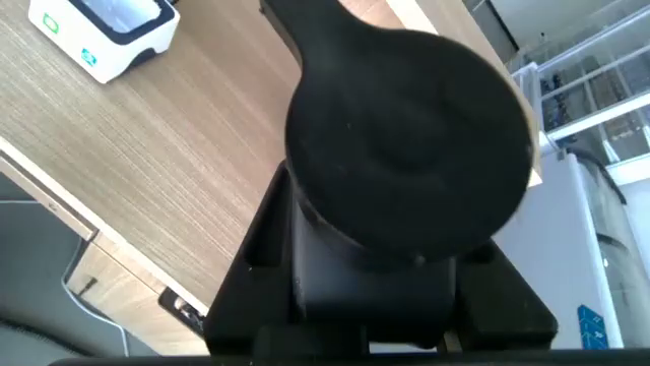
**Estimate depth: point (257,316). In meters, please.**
0.072

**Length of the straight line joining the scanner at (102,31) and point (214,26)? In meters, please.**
0.238

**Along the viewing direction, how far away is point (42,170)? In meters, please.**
0.336

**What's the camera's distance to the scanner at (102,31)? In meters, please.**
0.352

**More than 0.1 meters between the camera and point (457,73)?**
no

